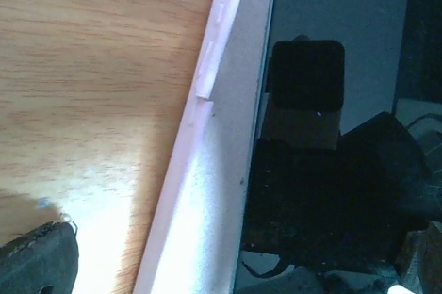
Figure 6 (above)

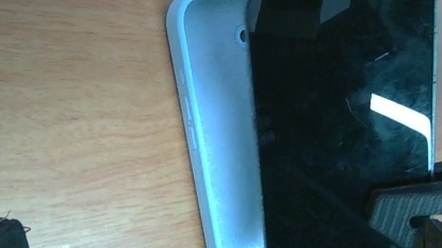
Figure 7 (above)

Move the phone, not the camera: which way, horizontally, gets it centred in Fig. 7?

Left.

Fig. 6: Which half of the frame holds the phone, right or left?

Right.

